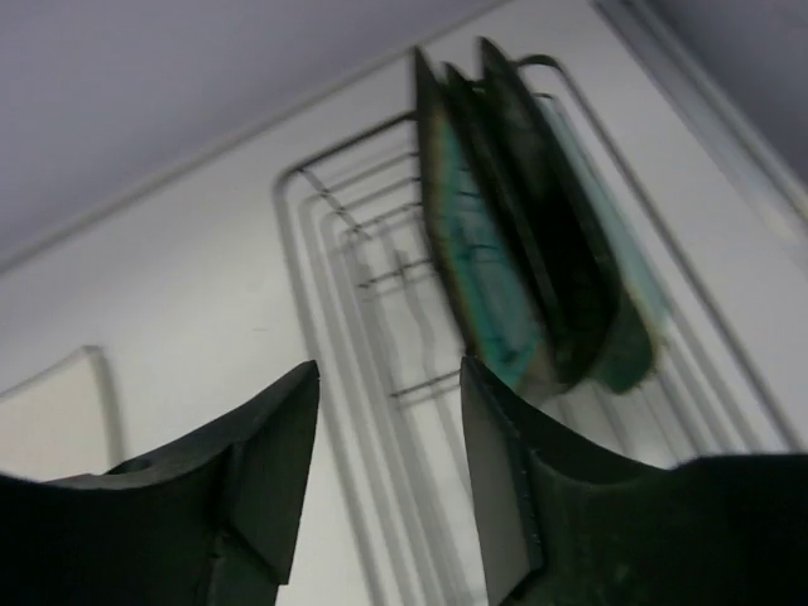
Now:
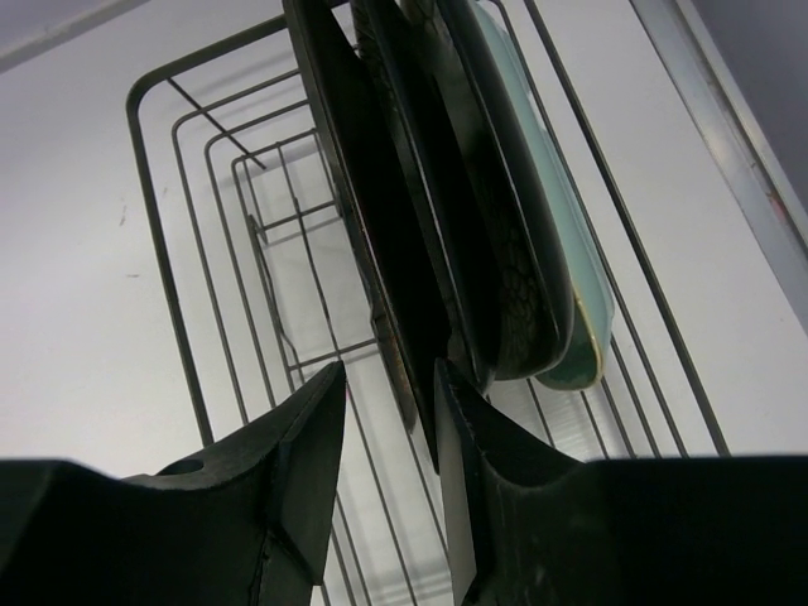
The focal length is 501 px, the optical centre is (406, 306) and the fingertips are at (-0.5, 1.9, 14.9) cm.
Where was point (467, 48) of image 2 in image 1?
[530, 114]
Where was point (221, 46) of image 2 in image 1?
[344, 141]
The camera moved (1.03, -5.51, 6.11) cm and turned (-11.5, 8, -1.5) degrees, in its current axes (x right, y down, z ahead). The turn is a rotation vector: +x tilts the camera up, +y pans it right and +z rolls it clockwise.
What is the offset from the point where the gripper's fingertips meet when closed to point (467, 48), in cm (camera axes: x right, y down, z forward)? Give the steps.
Same point in image 1: (530, 114)
Lens distortion: small
With the camera's turn undone = (530, 114) rotated by (11.5, -8, 1.5) degrees = (473, -3)
Disparity in y = -3 − 48 = -51 px
Pixels from centre = -3 − 306 = -309 px
Depth = (focal length × move down − pixels from centre × move ahead) / disparity = (501 × (-5.51) − (-309) × 6.11) / (-51) = (-2760.51 − (-1887.99)) / (-51) = -872.52 / (-51) = 17.1 cm
Right of the camera = (x − centre x) × depth / focal length = (467 − 406) × 17.1 / 501 = 2.1 cm
Down from the camera = (y − centre y) × depth / focal length = (48 − 306) × 17.1 / 501 = -8.8 cm
From the fingertips = (right, down, depth) − fingertips = (2.1, -8.8, 17.1) − (-0.5, 1.9, 14.9) = (2.6, -10.7, 2.2) cm
Between the fingers? no
